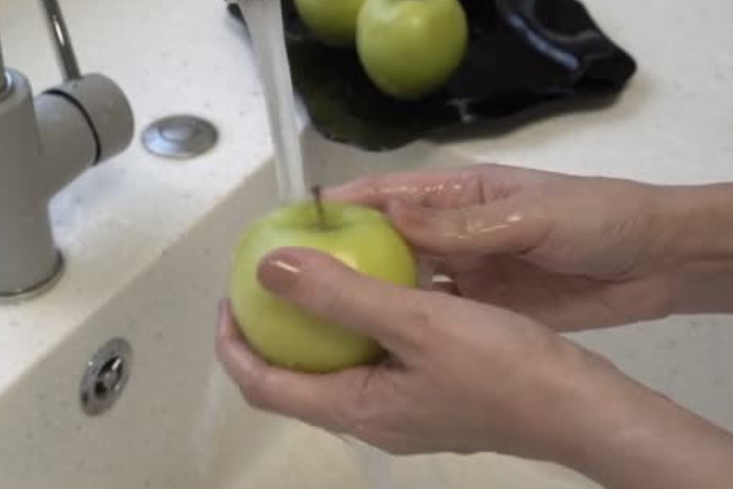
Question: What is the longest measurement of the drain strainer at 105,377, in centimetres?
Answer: It's about 3.6 cm long.

